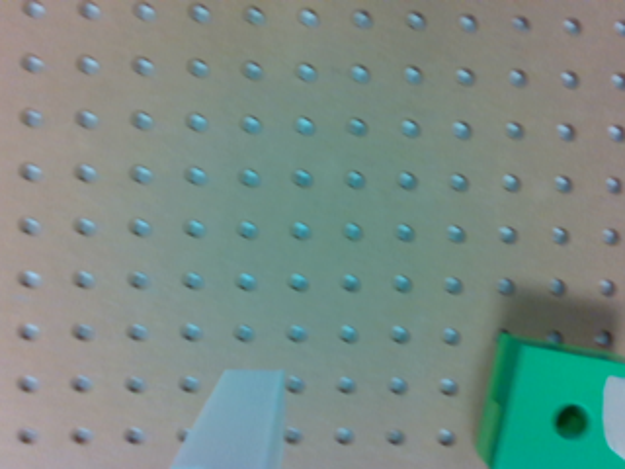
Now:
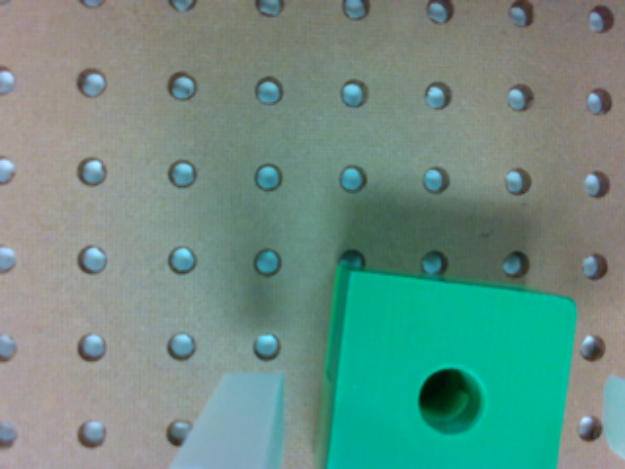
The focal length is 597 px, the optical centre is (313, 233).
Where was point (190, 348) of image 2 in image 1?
[402, 385]
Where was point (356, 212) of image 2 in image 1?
[506, 306]
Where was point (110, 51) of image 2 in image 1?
[363, 209]
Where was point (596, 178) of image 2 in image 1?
out of view
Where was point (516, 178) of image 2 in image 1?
[607, 287]
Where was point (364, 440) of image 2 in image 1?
[520, 448]
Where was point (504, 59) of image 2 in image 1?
[603, 214]
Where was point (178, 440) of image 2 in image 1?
[394, 440]
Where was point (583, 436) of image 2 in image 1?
out of view
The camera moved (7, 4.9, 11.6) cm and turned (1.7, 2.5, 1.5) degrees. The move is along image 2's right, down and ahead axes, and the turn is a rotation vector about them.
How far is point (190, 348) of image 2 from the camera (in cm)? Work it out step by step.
Same point in image 1: (402, 385)
Lens distortion: small
With the camera's turn undone = (402, 385) rotated by (-1.7, -2.5, -1.5) degrees = (380, 401)
Shift in x = 380 - 190 = 190 px
Pixels from centre = 380 - 313 = 67 px
Depth = (focal length * move right - pixels from centre * move ahead) / shift = (597 * 7 - 67 * 11.6) / 190 = (4179 - 777.2) / 190 = 3401.8 / 190 = 17.9 cm
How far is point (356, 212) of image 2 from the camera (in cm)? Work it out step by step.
Same point in image 1: (506, 306)
Lens distortion: small
With the camera's turn undone = (506, 306) rotated by (-1.7, -2.5, -1.5) degrees = (480, 318)
Shift in x = 480 - 356 = 124 px
Pixels from centre = 480 - 313 = 167 px
Depth = (focal length * move right - pixels from centre * move ahead) / shift = (597 * 7 - 167 * 11.6) / 124 = (4179 - 1937.2) / 124 = 2241.8 / 124 = 18.1 cm
